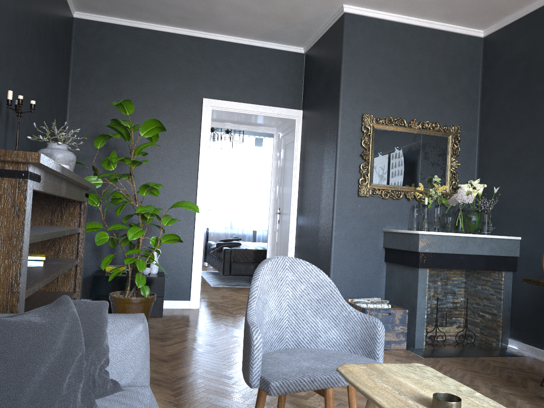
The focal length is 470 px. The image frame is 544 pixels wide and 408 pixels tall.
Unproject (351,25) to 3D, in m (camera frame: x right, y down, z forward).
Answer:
(0.74, -1.73, 4.36)

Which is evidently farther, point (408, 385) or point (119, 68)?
point (119, 68)

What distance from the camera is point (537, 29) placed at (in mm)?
4049

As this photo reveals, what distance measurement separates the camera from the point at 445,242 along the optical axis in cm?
390

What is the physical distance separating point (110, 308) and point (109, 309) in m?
0.02

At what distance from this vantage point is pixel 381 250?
442 cm

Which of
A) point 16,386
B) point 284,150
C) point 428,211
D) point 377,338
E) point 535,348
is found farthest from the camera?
point 284,150

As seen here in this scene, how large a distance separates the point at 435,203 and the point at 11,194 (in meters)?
3.80

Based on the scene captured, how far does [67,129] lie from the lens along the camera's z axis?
4792 mm

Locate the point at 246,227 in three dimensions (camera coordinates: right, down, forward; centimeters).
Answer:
(-54, 34, 987)

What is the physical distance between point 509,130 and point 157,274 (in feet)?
11.8

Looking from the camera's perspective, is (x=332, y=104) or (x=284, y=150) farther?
(x=284, y=150)

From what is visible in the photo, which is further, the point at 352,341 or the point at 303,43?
the point at 303,43

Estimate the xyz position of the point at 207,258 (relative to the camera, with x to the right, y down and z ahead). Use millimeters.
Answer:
(-1178, 873, 8666)

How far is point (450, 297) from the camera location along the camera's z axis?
4.55 metres

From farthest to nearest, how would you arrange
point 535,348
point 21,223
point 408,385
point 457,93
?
point 457,93 → point 535,348 → point 21,223 → point 408,385

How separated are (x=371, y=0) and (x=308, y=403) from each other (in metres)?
3.42

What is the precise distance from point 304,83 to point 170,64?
1.50 metres

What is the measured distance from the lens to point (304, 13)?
4540mm

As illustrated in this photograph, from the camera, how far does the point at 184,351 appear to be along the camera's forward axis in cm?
340

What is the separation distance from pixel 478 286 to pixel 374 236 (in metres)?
1.07

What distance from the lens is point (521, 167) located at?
412 centimetres

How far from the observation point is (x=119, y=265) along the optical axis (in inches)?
184
